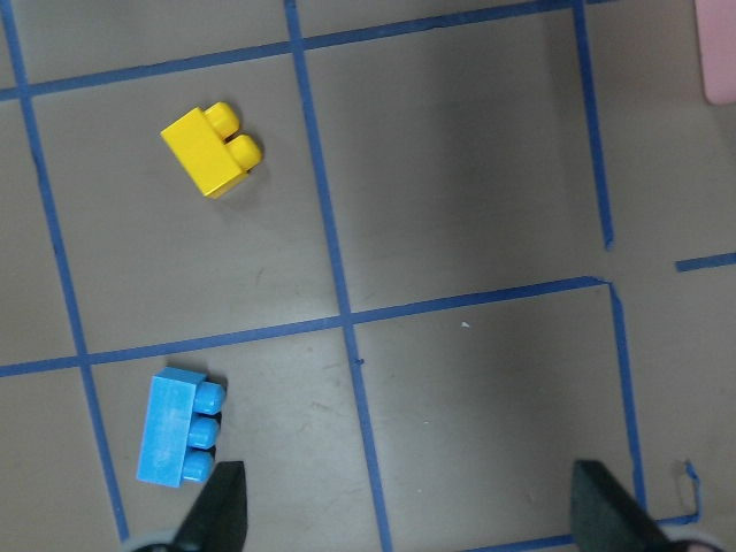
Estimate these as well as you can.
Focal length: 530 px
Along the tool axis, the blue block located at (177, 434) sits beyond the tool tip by 0.283 m.
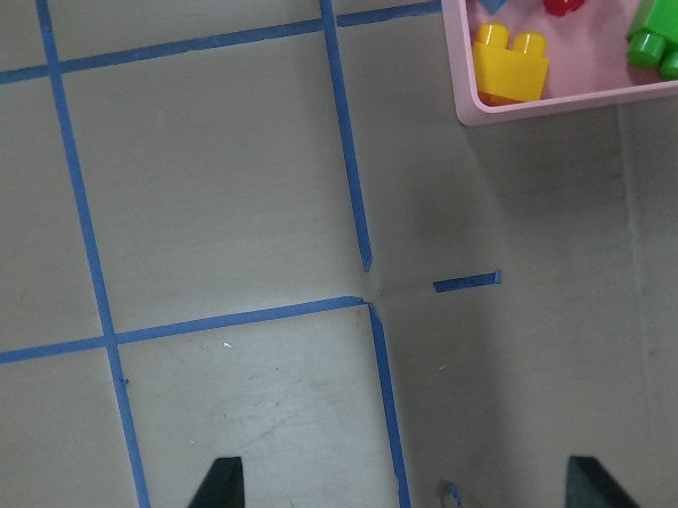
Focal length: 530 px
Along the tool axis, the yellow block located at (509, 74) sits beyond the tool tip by 0.287 m.
